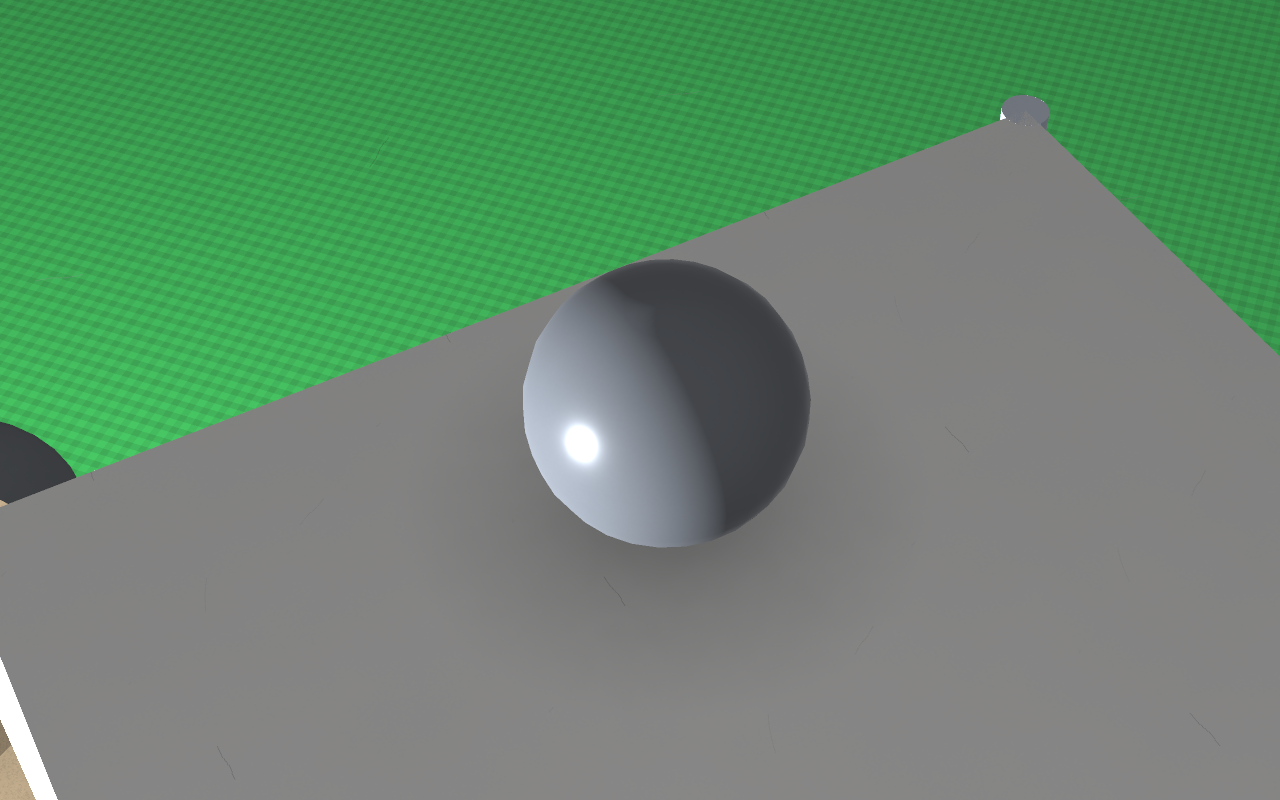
[request] The ball at (666,403) or point (261,431), farther from camera?
[reply] point (261,431)
[request] What distance separates point (1110,399) from the camera?
[reply] about 0.519 m
[request] Tell me the distance from the viewpoint to point (545,408).
[reply] about 0.456 m
[request] How long would a straight line from point (29,483) to point (857,68) be?
[reply] about 0.644 m
[request] Need depth of point (201,188) from the camera.
[reply] about 1.385 m
[request] Can you tell me which is farther away, point (857,68) or point (29,483)?
[reply] point (857,68)
[request] How far from the camera would you say point (302,41) is?
[reply] about 1.489 m
